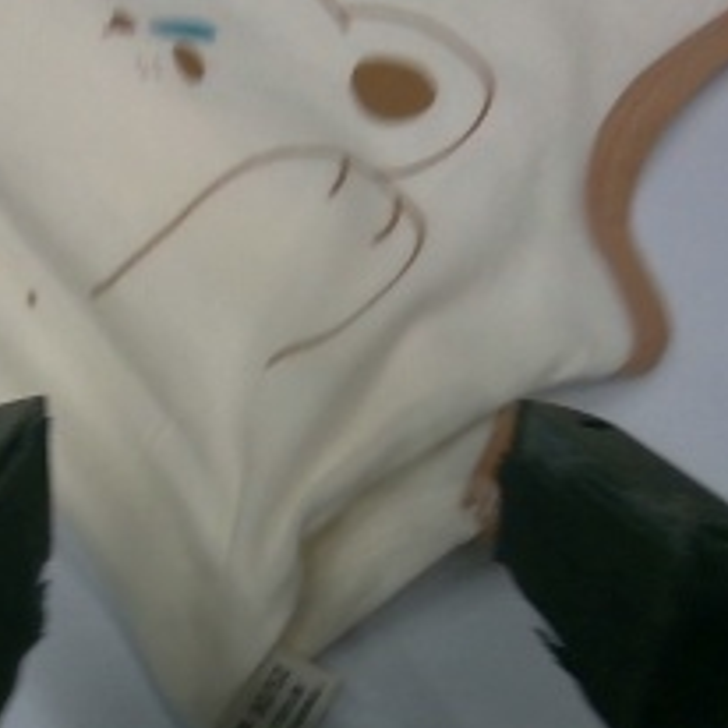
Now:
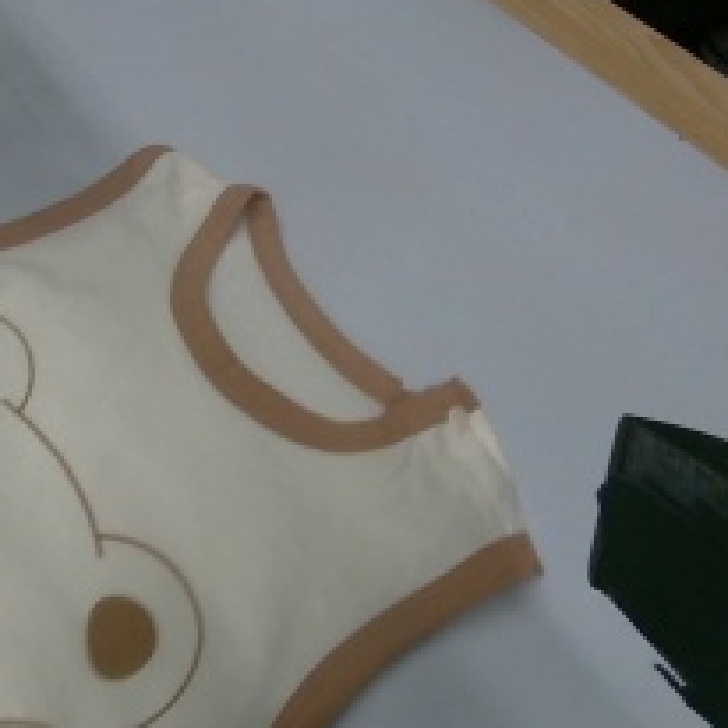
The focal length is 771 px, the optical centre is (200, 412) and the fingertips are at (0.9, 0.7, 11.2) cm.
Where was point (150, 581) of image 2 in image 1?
[410, 42]
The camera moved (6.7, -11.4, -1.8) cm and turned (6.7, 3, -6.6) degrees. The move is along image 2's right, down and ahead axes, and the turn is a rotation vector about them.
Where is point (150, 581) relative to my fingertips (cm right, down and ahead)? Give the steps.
Same point in image 1: (410, 42)
Lens distortion: small
Without the rotation = (410, 42) rotated by (-6.7, -3, 6.6) degrees = (392, 174)
Shift in y = 174 - 581 = -407 px
Pixels from centre = 174 - 412 = -238 px
Depth = (focal length × move down - pixels from centre × move ahead) / shift = (771 × (-11.4) - (-238) × (-1.8)) / (-407) = (-8789.4 - 428.4) / (-407) = -9217.8 / (-407) = 22.6 cm
Right of the camera = (x - centre x) × depth / focal length = (150 - 200) × 22.6 / 771 = -1.5 cm
Down from the camera = (y - centre y) × depth / focal length = (581 - 412) × 22.6 / 771 = 5.0 cm
Offset = (right, down, depth) - fingertips = (-1.5, 5.0, 22.6) - (0.9, 0.7, 11.2) = (-2.4, 4.3, 11.4) cm
Would closing now pinch that exact spot? no
